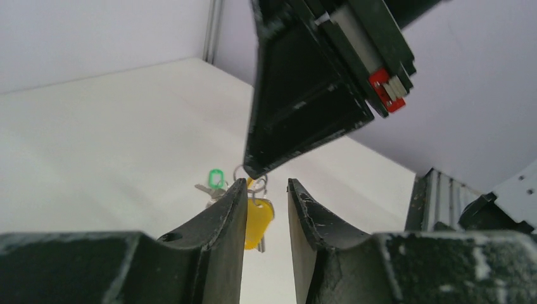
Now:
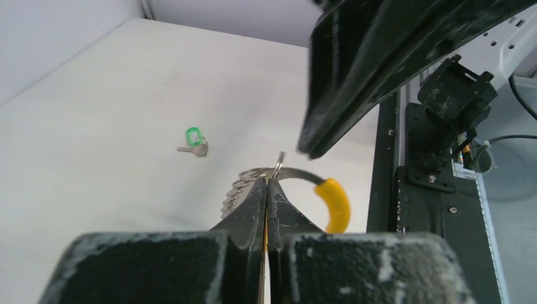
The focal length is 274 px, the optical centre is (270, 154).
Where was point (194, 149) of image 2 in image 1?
[212, 191]
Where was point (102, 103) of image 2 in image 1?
[139, 116]
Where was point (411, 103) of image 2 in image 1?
[442, 223]
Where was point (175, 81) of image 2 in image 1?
[214, 121]
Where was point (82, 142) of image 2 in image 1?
[103, 145]
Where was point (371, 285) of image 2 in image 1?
on the gripper
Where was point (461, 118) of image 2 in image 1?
moved
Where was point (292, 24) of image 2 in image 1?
hidden
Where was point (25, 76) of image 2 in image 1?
[80, 69]
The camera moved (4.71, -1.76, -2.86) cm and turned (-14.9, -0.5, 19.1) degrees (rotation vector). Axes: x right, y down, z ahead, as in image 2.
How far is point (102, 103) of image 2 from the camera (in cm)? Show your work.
Same point in image 1: (139, 116)
Lens distortion: small
Without the rotation = (139, 116) rotated by (14.9, 0.5, -19.1) degrees = (118, 89)
Disparity in x = 118 − 102 = 16 px
Pixels from centre = 118 − 270 = -152 px
Depth = (focal length × move right − pixels from centre × move ahead) / disparity = (274 × 4.71 − (-152) × (-2.86)) / 16 = (1290.54 − 434.72) / 16 = 855.82 / 16 = 53.5 cm
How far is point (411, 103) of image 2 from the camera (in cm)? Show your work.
Same point in image 1: (442, 223)
Lens distortion: small
Without the rotation = (442, 223) rotated by (14.9, 0.5, -19.1) degrees = (446, 92)
Disparity in x = 446 − 411 = 35 px
Pixels from centre = 446 − 270 = 176 px
Depth = (focal length × move right − pixels from centre × move ahead) / disparity = (274 × 4.71 − 176 × (-2.86)) / 35 = (1290.54 − (-503.36)) / 35 = 1793.9 / 35 = 51.3 cm
